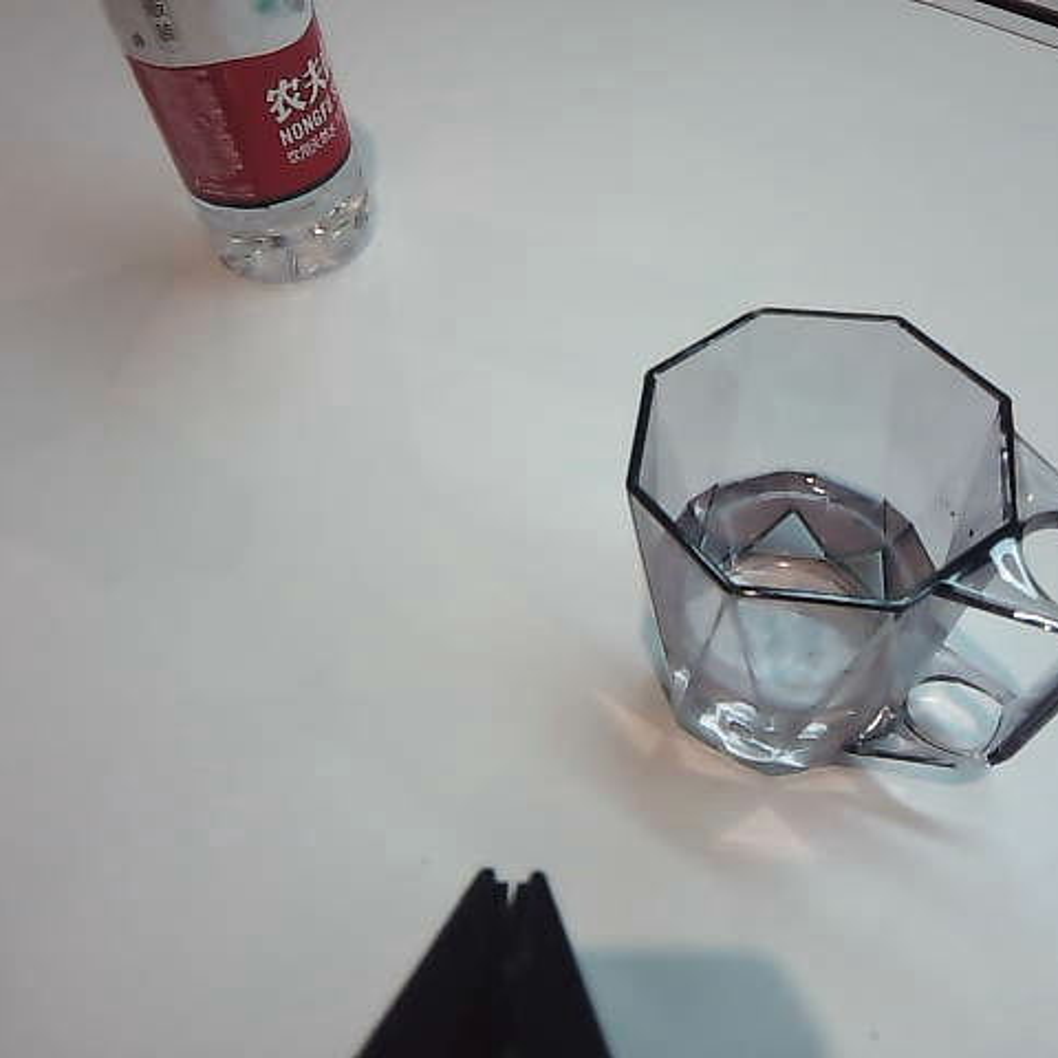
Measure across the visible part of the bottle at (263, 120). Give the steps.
Actual size ≈ 5.9 cm
Edges: (171, 149), (337, 98)
Size in the image = √((337 - 171)² + (149 - 98)²) = 174 px
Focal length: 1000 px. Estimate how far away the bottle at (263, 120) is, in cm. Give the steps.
Depth = focal length × actual size / size in the image = 1000 × 5.9 / 174 = 33.9 cm
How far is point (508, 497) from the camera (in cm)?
32.7
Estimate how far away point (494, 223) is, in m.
0.41
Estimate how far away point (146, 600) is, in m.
0.31
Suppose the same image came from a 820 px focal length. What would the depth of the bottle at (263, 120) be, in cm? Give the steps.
Depth = focal length × actual size / size in the image = 820 × 5.9 / 174 = 27.8 cm
